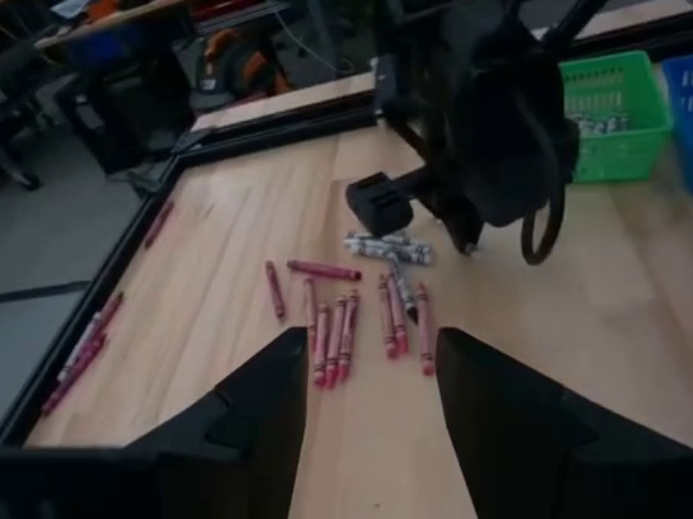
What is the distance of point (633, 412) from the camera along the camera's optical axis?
0.971 feet

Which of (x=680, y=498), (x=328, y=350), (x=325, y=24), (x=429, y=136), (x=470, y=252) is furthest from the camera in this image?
(x=325, y=24)

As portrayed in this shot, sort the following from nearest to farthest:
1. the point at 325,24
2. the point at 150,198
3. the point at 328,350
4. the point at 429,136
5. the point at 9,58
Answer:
the point at 429,136, the point at 328,350, the point at 150,198, the point at 325,24, the point at 9,58

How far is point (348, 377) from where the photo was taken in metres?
0.373

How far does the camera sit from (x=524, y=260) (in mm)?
408

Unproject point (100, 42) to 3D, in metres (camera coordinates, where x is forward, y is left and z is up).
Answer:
(2.842, 1.447, 1.274)

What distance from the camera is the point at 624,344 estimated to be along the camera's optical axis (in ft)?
1.081

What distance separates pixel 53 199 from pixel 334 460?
3.283m

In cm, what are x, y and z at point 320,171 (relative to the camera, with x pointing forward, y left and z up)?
(61.3, 3.2, 11.0)

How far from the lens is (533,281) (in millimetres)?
390

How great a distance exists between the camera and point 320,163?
0.626m

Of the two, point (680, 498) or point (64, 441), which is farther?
point (64, 441)

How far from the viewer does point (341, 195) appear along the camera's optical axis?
1.834ft

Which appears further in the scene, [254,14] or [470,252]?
[254,14]

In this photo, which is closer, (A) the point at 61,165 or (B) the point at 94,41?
(B) the point at 94,41

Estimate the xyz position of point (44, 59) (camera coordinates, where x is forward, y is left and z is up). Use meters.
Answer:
(3.499, 2.195, 1.455)

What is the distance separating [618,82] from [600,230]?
196 millimetres

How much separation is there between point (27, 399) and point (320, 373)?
27.8 cm

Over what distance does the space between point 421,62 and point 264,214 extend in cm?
32.7

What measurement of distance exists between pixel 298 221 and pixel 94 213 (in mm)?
2554

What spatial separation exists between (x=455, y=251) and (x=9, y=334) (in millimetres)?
2289

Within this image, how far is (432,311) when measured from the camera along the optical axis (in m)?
0.397

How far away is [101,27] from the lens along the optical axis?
8.523 feet
